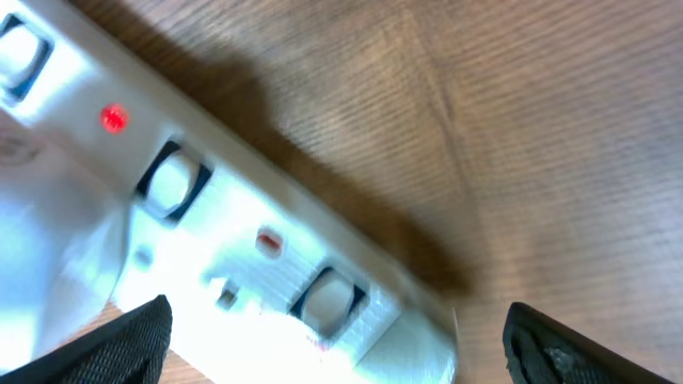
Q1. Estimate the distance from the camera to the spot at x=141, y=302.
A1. Roughly 0.106 m.

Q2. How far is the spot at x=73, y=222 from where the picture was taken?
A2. Roughly 0.076 m.

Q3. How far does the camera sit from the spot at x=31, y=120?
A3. Roughly 0.094 m.

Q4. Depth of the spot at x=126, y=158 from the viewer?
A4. Roughly 0.091 m.

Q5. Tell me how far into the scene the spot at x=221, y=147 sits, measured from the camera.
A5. Roughly 0.093 m.

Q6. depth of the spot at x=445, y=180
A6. Roughly 0.095 m.

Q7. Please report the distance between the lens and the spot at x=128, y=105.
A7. Roughly 0.090 m.

